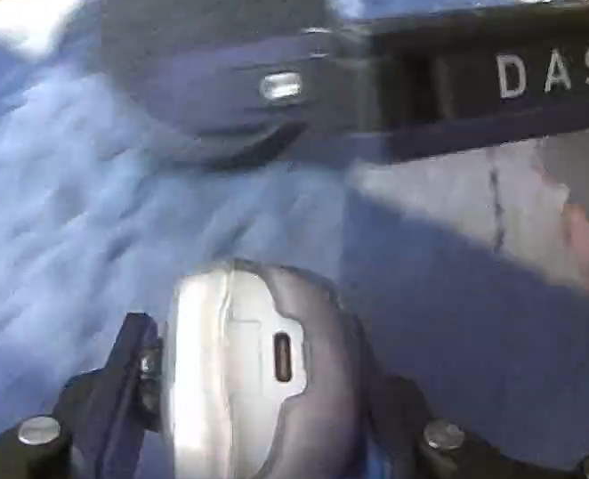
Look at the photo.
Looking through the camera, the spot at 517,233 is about 18.2 cm away.
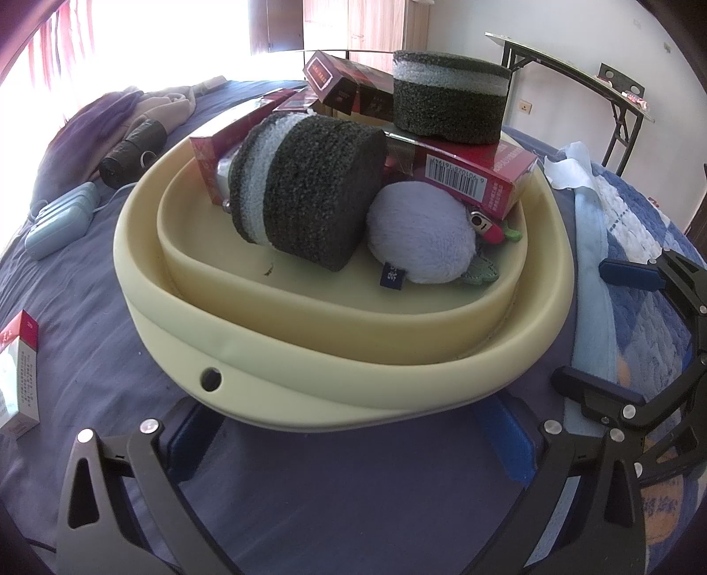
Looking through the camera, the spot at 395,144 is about 13.3 cm away.
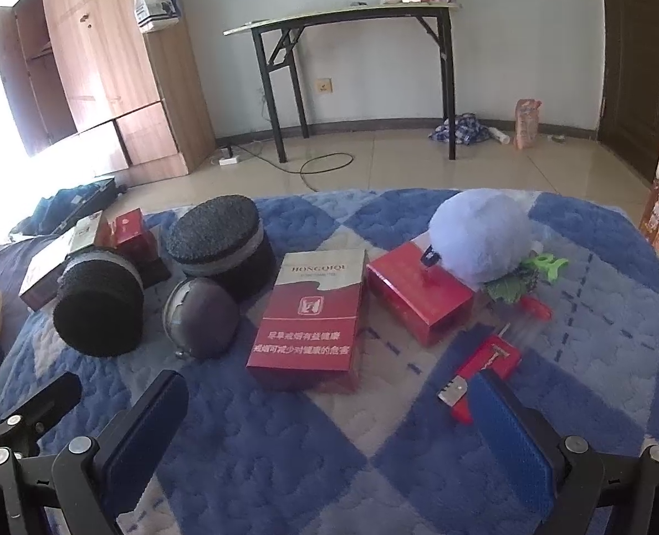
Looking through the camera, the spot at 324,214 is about 30.4 cm away.
